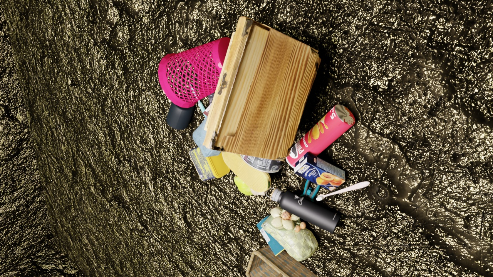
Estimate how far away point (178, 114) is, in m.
1.26
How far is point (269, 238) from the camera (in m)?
1.17
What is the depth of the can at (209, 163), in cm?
129.4
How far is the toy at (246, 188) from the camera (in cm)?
121.2
